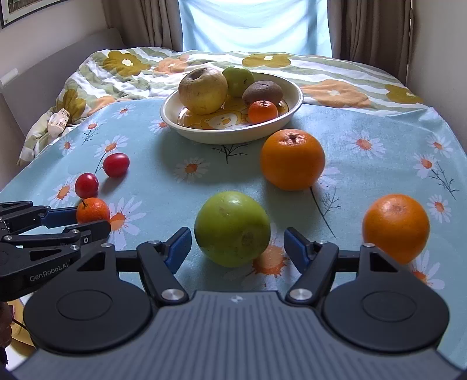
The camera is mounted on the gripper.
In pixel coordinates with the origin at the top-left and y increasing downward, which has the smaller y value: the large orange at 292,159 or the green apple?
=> The large orange
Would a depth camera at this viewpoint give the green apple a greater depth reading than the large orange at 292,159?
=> No
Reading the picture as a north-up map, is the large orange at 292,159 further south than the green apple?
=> No
